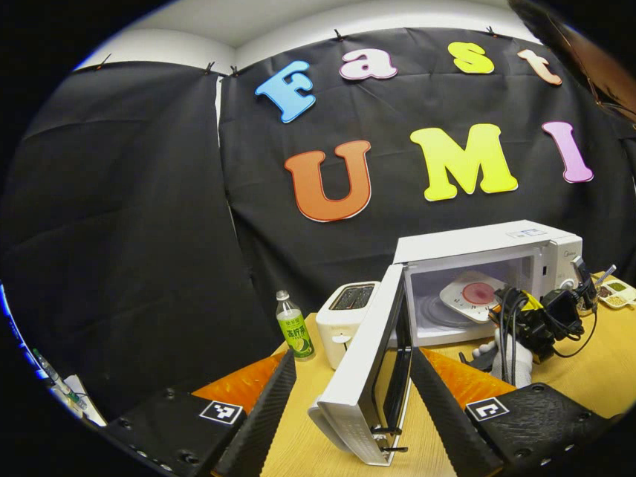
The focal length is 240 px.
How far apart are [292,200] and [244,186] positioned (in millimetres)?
190

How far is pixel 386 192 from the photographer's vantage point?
2.406ft

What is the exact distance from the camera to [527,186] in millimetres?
551

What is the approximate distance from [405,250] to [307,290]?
0.461 m

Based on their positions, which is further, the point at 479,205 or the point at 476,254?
the point at 479,205

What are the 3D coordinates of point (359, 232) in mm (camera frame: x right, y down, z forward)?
(135, -21, 761)

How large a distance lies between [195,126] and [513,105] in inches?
46.00

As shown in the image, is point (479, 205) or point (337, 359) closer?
point (337, 359)

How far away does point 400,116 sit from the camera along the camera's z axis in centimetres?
68.1

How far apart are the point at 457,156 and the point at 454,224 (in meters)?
0.266

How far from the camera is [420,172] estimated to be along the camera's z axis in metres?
0.694

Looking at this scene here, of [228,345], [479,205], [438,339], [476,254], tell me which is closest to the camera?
[476,254]

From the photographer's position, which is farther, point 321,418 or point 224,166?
point 224,166

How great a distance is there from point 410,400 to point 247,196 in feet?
2.672

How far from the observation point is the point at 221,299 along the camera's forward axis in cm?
74.8

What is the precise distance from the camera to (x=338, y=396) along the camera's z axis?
12.2cm

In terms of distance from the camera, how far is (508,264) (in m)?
0.437

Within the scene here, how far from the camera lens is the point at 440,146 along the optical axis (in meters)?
0.657

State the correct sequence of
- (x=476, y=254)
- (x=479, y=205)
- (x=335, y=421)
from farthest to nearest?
(x=479, y=205) → (x=476, y=254) → (x=335, y=421)

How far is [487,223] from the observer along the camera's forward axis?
636 millimetres

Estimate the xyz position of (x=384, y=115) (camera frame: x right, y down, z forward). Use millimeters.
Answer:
(208, -489, 698)

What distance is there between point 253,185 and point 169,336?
25.83 inches

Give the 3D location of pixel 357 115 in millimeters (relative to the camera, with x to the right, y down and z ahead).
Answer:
(119, -493, 724)
